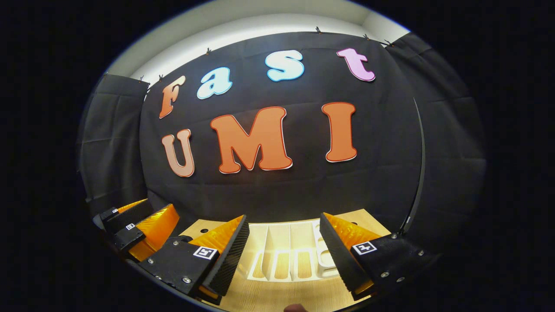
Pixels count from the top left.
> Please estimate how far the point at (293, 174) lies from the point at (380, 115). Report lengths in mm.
536
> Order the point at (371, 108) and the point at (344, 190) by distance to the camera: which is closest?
point at (371, 108)
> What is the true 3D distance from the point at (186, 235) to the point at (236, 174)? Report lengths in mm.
556
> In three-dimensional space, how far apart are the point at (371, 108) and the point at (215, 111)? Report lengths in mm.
736
